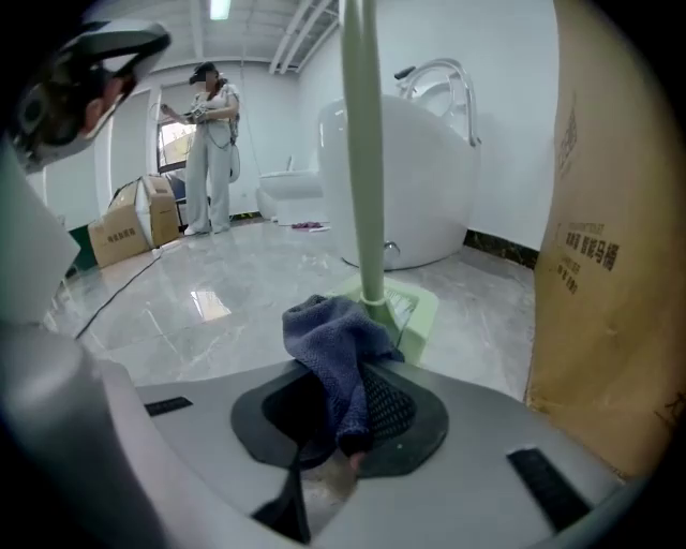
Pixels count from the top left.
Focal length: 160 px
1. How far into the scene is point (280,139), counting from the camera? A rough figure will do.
Roughly 204 centimetres.
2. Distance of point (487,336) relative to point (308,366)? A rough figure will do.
It comes to 31 centimetres.
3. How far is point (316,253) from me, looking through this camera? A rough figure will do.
I'd estimate 59 centimetres.
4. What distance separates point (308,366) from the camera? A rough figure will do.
The camera is 8 centimetres from point (308,366).
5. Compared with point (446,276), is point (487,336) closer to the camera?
Yes
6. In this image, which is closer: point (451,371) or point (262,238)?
Point (451,371) is closer to the camera.
